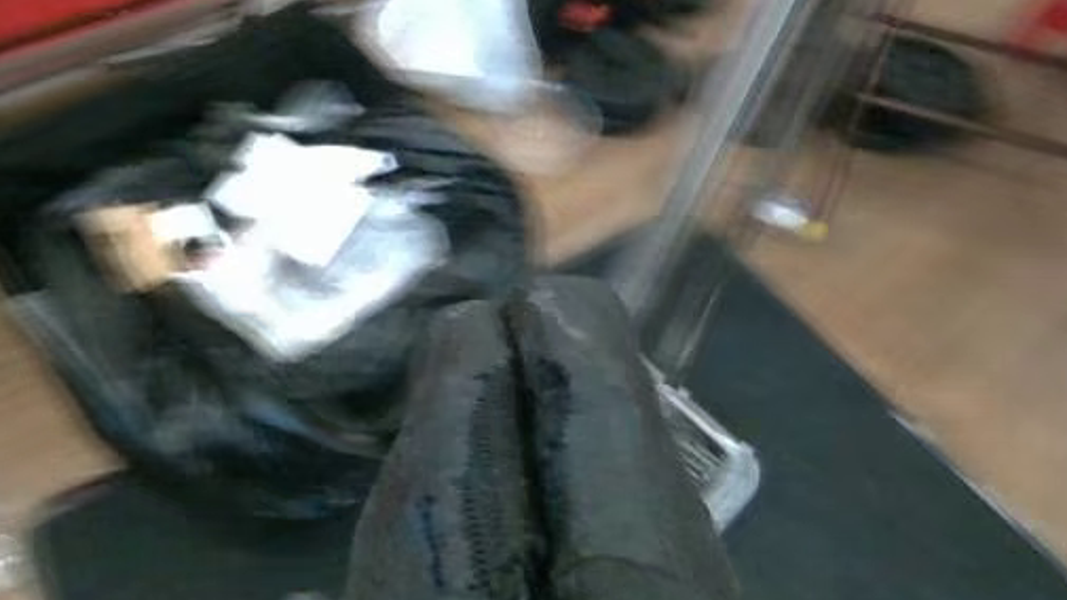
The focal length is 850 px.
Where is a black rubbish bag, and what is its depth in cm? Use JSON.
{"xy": [248, 434], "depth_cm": 75.6}
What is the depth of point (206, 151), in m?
0.94
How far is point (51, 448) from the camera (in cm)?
90.7
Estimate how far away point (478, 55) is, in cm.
129.8
